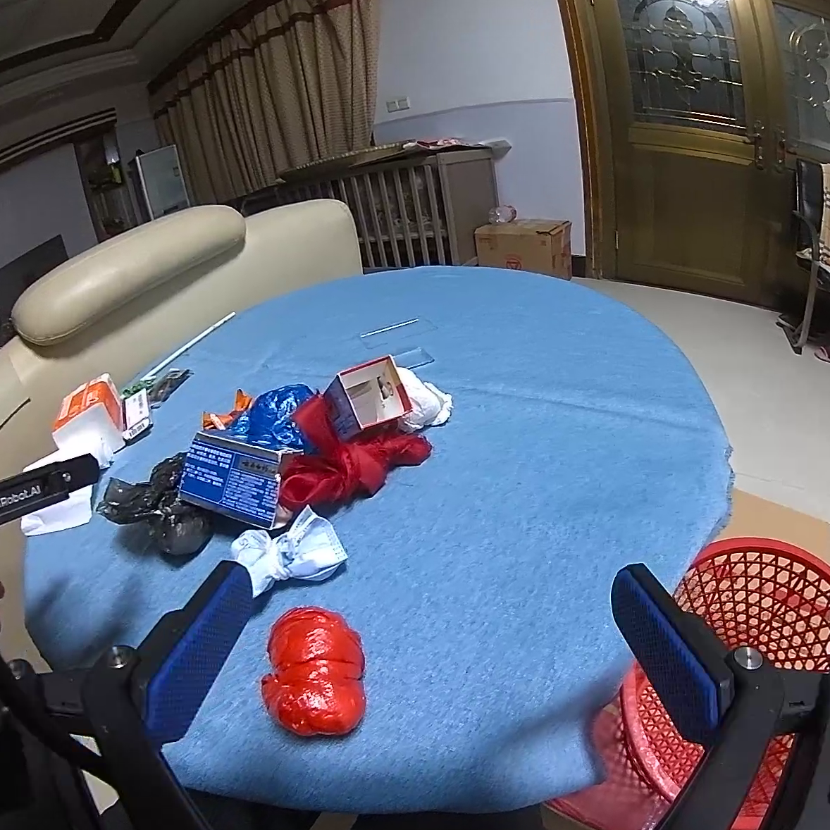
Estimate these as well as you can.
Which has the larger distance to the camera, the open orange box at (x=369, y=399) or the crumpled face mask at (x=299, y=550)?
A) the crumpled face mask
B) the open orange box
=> B) the open orange box
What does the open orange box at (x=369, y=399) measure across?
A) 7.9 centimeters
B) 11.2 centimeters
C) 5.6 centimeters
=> C) 5.6 centimeters
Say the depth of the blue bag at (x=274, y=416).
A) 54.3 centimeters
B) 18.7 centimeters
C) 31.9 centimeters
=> C) 31.9 centimeters
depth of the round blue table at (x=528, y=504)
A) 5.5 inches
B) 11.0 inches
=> B) 11.0 inches
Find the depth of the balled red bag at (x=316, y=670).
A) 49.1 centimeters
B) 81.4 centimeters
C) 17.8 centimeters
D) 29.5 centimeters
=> C) 17.8 centimeters
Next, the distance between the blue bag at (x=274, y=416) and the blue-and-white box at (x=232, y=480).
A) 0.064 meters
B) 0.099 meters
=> A) 0.064 meters
